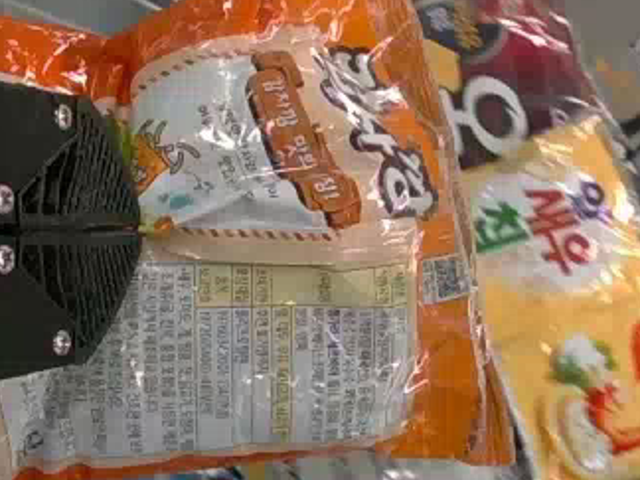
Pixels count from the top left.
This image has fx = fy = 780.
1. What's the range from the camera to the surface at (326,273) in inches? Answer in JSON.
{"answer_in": 7.4}
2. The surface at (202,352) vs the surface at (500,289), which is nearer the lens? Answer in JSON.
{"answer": "surface at (202,352)"}
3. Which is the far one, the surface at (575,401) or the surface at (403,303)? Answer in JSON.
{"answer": "surface at (575,401)"}
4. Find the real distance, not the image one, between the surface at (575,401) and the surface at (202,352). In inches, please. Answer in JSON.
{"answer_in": 8.4}
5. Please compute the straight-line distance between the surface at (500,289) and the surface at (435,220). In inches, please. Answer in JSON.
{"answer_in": 6.2}
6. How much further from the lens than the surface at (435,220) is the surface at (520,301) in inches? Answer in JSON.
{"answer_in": 5.7}
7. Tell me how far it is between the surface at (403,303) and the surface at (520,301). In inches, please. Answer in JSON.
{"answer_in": 6.6}
